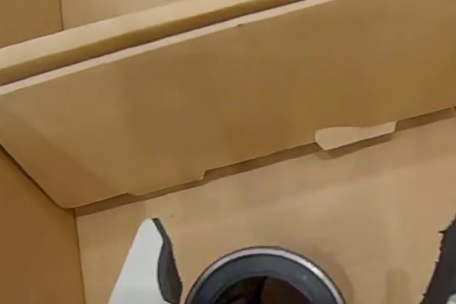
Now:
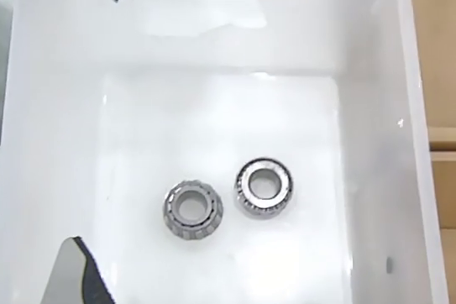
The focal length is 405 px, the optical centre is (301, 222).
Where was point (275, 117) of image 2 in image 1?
out of view
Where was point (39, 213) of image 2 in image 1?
out of view
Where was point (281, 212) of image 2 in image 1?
out of view
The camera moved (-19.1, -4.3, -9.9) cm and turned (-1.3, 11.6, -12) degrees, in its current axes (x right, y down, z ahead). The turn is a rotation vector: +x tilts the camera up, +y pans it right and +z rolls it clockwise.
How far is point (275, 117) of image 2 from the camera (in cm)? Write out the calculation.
Match in image 1: out of view, so can't triangulate
Estimated depth ≈ 28.9 cm
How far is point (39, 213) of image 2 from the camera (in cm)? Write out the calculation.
Match in image 1: out of view, so can't triangulate
Estimated depth ≈ 19.7 cm
